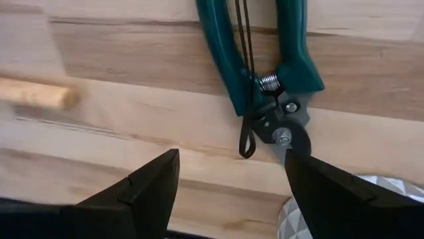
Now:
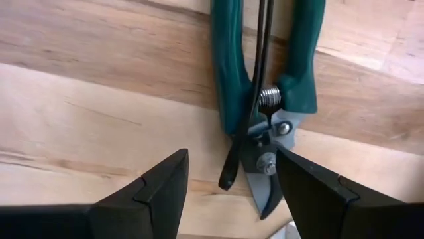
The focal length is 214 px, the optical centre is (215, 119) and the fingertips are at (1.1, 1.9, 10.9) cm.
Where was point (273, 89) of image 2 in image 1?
[272, 76]
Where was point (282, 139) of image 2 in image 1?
[294, 115]
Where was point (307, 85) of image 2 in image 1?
[304, 70]
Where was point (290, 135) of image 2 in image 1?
[301, 112]
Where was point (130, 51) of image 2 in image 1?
[157, 61]
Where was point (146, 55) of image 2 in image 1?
[167, 62]
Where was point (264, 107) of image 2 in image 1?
[266, 91]
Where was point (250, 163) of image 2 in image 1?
[266, 136]
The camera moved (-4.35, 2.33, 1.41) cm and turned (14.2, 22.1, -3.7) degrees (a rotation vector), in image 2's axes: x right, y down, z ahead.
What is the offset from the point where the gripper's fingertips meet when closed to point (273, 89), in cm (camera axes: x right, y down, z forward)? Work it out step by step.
Match in image 1: (272, 76)
Lens distortion: small
Without the rotation = (272, 76) rotated by (-14.2, -22.1, 3.7) degrees = (188, 132)
Disparity in x = 188 - 273 = -85 px
Pixels from centre = 188 - 215 = -27 px
Depth = (focal length * move right - pixels from centre * move ahead) / disparity = (214 * (-4.35) - (-27) * 1.41) / (-85) = (-930.9 - (-38.07)) / (-85) = -892.83 / (-85) = 10.5 cm
Right of the camera = (x - centre x) * depth / focal length = (273 - 215) * 10.5 / 214 = 2.8 cm
Down from the camera = (y - centre y) * depth / focal length = (89 - 119) * 10.5 / 214 = -1.5 cm
Offset = (right, down, depth) - fingertips = (2.8, -1.5, 10.5) - (1.1, 1.9, 10.9) = (1.7, -3.4, -0.4) cm
Between the fingers? no
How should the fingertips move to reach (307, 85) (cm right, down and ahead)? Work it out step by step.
Match in image 1: (304, 70)
Lens distortion: small
Without the rotation = (304, 70) rotated by (-14.2, -22.1, 3.7) degrees = (217, 129)
Disparity in x = 217 - 307 = -90 px
Pixels from centre = 217 - 215 = 2 px
Depth = (focal length * move right - pixels from centre * move ahead) / disparity = (214 * (-4.35) - 2 * 1.41) / (-90) = (-930.9 - 2.82) / (-90) = -933.72 / (-90) = 10.4 cm
Right of the camera = (x - centre x) * depth / focal length = (307 - 215) * 10.4 / 214 = 4.5 cm
Down from the camera = (y - centre y) * depth / focal length = (85 - 119) * 10.4 / 214 = -1.7 cm
Offset = (right, down, depth) - fingertips = (4.5, -1.7, 10.4) - (1.1, 1.9, 10.9) = (3.4, -3.6, -0.5) cm
Between the fingers? no
